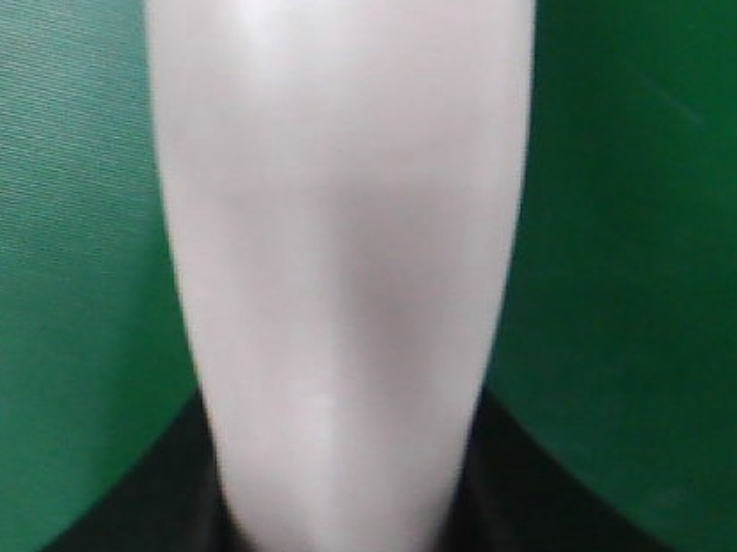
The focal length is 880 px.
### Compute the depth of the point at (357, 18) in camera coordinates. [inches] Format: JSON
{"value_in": 2.9}

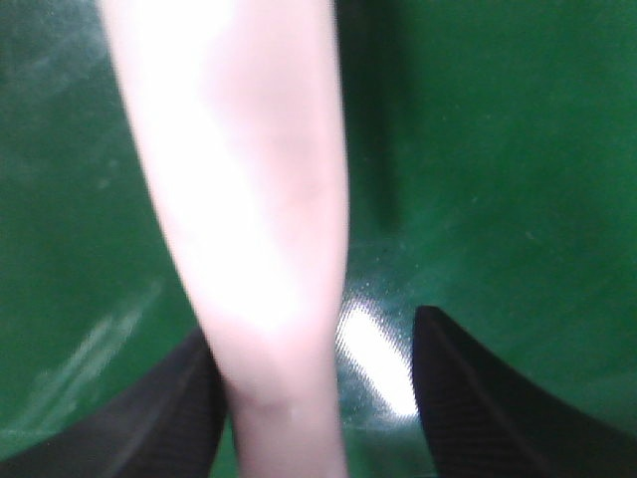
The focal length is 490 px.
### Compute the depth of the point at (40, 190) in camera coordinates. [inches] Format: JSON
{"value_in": 6.1}

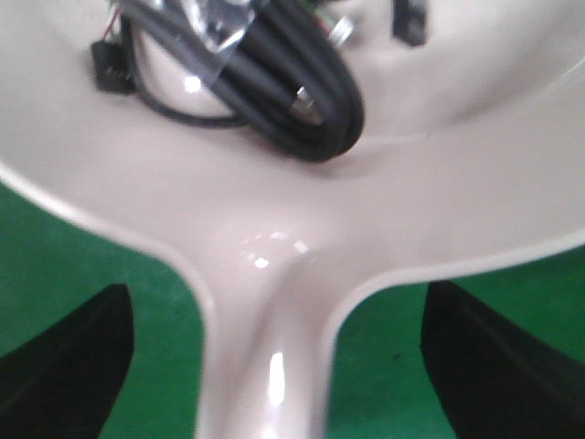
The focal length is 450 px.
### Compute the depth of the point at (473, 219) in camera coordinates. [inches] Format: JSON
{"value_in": 4.5}

